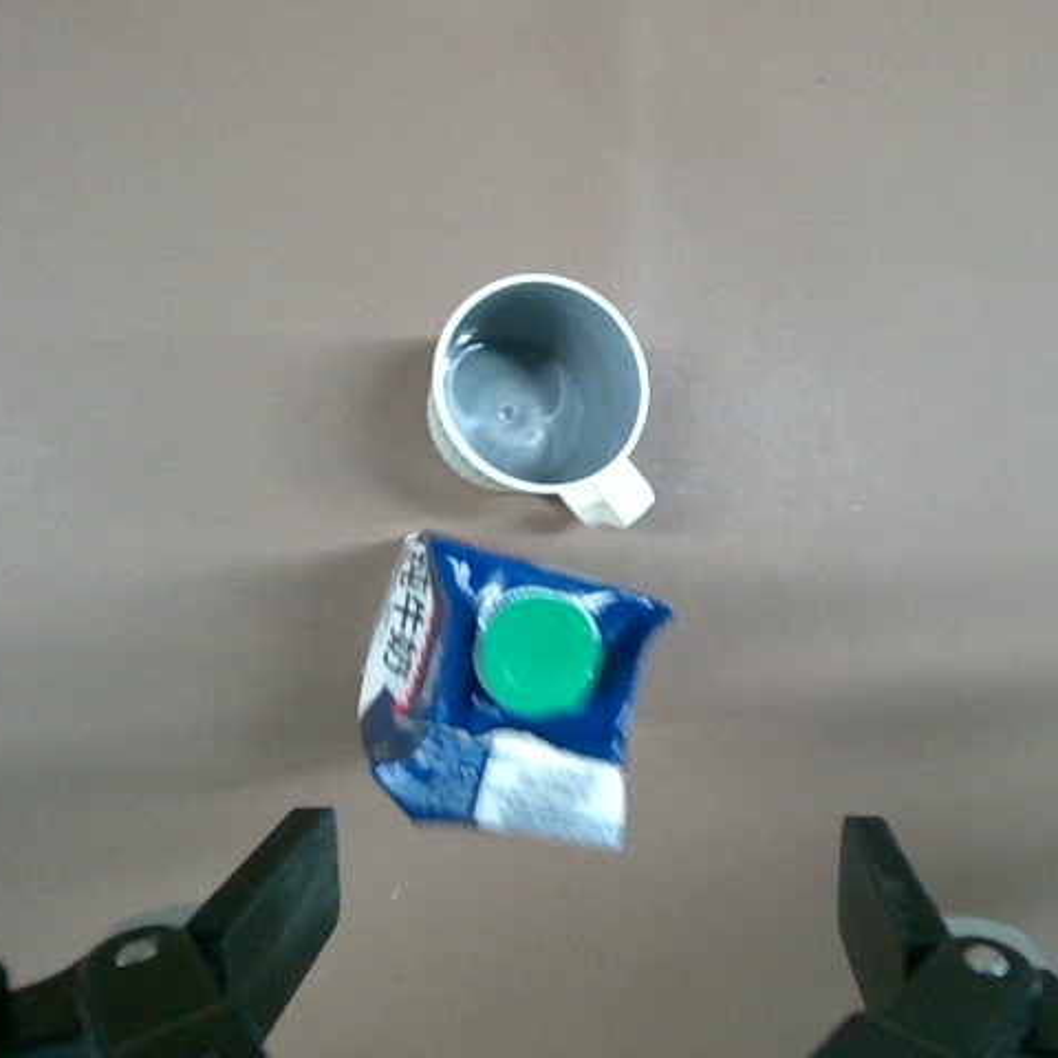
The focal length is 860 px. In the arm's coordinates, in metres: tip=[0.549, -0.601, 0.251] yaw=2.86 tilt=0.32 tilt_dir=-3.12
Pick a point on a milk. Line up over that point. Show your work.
Milk: pixel (519, 693)
Where the gripper would land: (460, 675)
Gap right in the picture ≈ -0.005 m, after correcting for the viewing angle (in raw pixels, the point is right of the landing spot)
Gap up in the picture ≈ 0.026 m, after correcting for the viewing angle (in raw pixels, the point is below the landing spot)
Picture right, in the arm's axes = (cos(yaw), sin(yaw)) = (cos(2.86), sin(2.86)) = (-0.961, 0.278)
Picture up, in the arm's axes = (-sin(yaw), cos(yaw)) = (-0.278, -0.961)
Move = gap right · picture right + gap up · picture up = -0.005 · (-0.961, 0.278) + 0.026 · (-0.278, -0.961) = (-0.002, -0.026) m
Goal = tip + move = (0.549, -0.601) + (-0.002, -0.026) = (0.547, -0.627) m
Length of the move = √((-0.002)² + (-0.026)²) = 0.026 m
Lined up before the move (within 0.02 m)? 0.026 ≥ 0.02, so no
